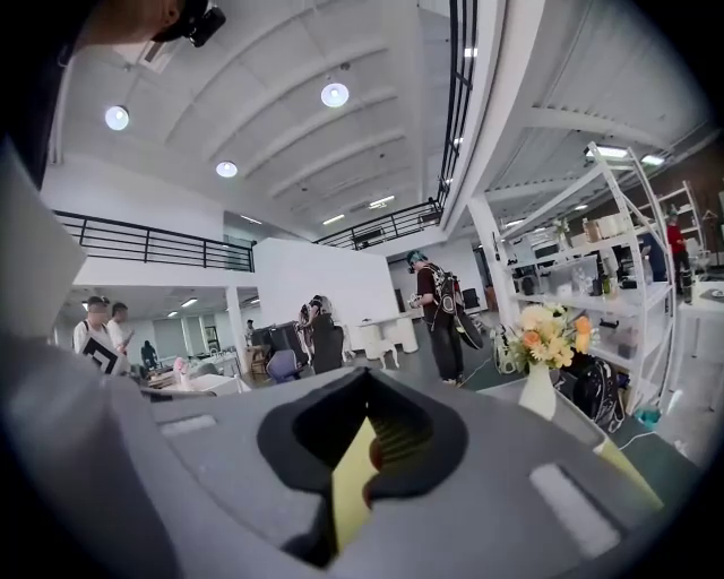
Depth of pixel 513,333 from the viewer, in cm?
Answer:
167.3 cm
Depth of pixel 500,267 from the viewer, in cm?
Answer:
209.3 cm
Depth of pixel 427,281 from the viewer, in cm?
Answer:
169.1 cm
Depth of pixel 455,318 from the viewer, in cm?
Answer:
163.9 cm
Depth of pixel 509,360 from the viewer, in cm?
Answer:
140.5 cm
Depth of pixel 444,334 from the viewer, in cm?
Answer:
165.2 cm
